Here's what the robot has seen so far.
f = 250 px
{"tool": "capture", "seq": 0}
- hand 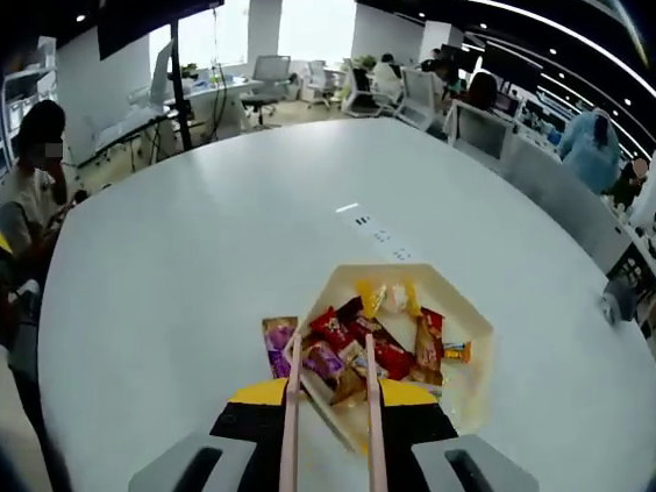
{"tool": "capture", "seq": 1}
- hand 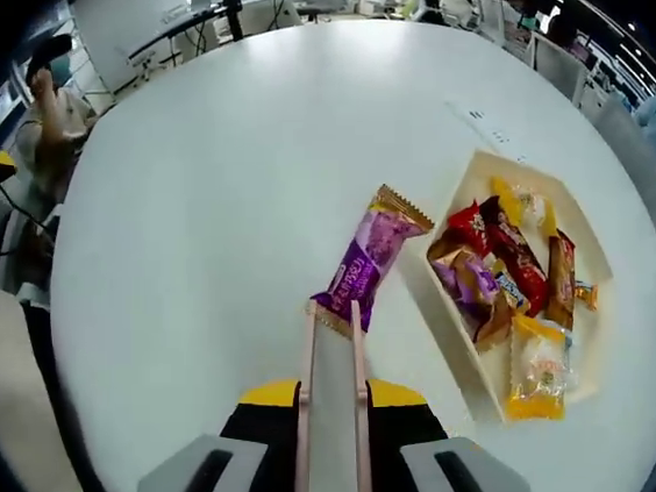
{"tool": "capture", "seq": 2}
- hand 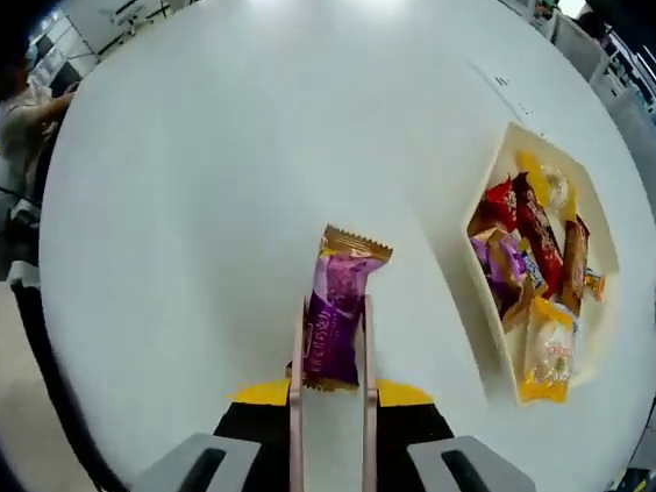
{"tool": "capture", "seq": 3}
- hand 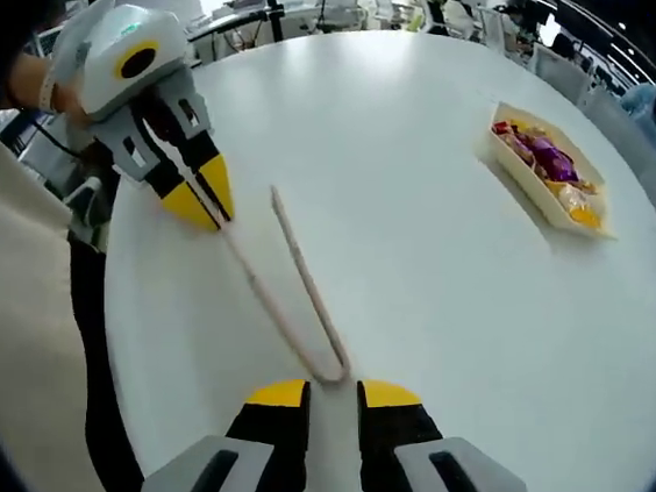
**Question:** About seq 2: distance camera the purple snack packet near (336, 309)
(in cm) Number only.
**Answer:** 11.4

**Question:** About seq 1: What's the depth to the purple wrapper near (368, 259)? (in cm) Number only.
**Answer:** 13.1

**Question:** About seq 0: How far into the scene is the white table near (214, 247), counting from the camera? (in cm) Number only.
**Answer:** 31.5

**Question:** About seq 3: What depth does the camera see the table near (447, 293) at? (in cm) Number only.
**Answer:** 14.0

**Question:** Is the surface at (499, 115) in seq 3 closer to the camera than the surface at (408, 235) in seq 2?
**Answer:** no

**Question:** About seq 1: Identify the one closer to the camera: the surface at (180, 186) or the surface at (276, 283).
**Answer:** surface at (276, 283)

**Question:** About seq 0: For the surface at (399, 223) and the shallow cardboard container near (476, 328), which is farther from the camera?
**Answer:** surface at (399, 223)

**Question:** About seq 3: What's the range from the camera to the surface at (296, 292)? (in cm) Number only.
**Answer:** 14.8

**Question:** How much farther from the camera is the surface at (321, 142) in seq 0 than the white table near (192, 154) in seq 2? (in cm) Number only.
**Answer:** 45.4

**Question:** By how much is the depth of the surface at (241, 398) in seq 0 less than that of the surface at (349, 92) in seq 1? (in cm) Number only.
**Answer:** 17.1

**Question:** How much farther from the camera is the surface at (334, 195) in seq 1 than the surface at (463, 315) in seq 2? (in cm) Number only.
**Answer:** 4.9

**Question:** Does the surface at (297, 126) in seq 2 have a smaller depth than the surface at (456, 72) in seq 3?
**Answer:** yes

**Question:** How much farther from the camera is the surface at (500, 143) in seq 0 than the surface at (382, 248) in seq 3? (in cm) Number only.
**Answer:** 106.2

